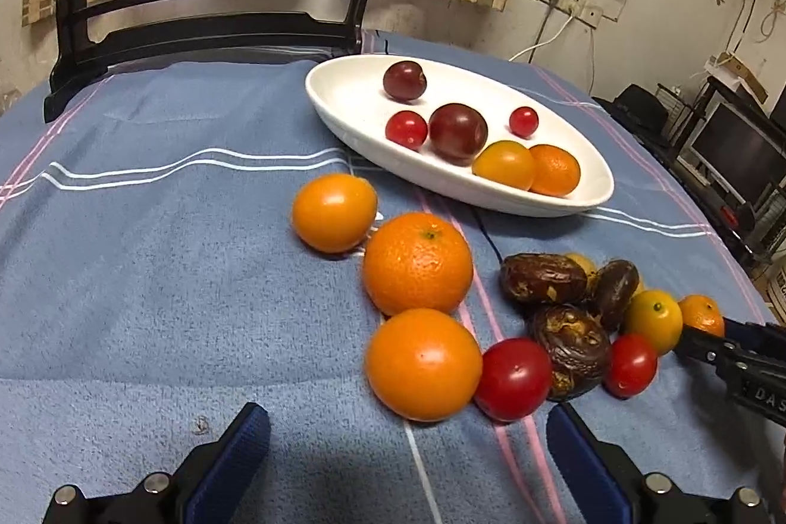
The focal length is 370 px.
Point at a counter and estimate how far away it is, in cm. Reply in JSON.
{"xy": [115, 286], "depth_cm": 12.4}
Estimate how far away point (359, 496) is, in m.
0.107
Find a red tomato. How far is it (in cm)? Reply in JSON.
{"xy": [514, 380], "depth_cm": 12.3}
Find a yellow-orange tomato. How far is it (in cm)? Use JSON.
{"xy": [505, 165], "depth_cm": 20.3}
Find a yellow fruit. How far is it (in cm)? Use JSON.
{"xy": [654, 320], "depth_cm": 15.8}
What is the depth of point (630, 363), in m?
0.145
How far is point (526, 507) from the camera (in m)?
0.116
